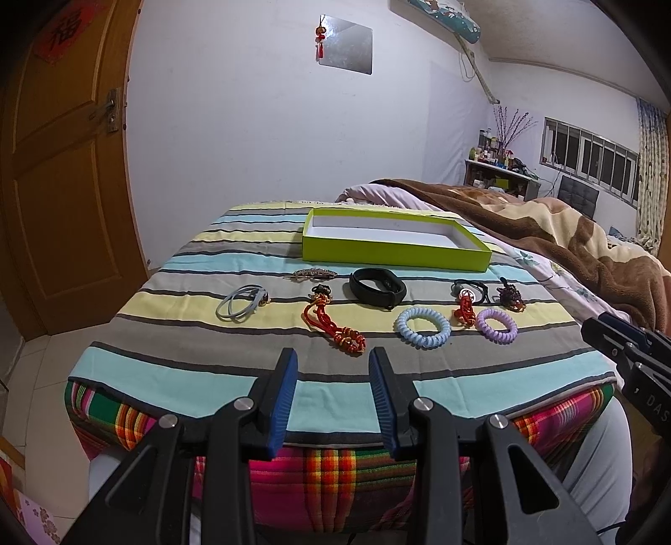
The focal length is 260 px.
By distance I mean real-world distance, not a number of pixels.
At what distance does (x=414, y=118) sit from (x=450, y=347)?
78.20 inches

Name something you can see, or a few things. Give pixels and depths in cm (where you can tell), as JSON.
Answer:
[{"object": "purple coil hair tie", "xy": [497, 324]}, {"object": "blue coil hair tie", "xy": [424, 326]}, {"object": "black band", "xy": [377, 287]}, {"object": "small brooch", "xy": [314, 272], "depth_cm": 30.6}, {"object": "red knotted charm", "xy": [332, 327], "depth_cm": 22.1}, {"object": "wooden door", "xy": [54, 188]}]

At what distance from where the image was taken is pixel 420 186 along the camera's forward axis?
855mm

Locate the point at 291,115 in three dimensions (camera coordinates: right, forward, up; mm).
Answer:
(-222, 1189, 956)

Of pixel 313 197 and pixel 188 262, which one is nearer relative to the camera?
pixel 188 262

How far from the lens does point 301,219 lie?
1.637ft

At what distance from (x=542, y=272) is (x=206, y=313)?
2.251 ft

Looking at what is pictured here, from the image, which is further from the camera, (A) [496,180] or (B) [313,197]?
(A) [496,180]

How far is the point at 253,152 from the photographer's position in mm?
1201

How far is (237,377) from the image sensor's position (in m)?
0.172

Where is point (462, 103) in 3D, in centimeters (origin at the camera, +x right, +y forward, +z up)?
(123.3, 172.9, 173.4)

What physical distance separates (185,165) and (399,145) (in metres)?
1.436

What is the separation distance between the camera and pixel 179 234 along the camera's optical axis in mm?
1199

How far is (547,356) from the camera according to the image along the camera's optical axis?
0.619ft

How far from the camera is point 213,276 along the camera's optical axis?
29.6cm

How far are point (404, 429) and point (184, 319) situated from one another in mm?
227

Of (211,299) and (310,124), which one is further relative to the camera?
(310,124)

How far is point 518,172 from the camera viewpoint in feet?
5.718
